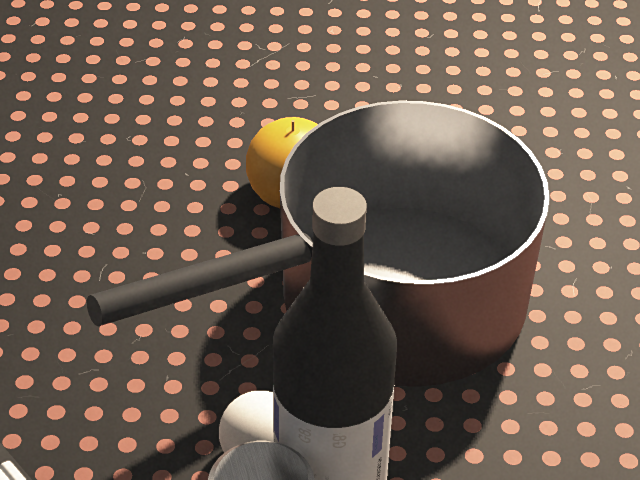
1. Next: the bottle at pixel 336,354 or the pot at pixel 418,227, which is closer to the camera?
the bottle
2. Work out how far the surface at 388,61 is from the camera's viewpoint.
4.7 ft
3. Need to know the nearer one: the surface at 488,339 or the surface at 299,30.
the surface at 488,339
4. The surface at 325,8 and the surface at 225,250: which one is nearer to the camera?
the surface at 225,250
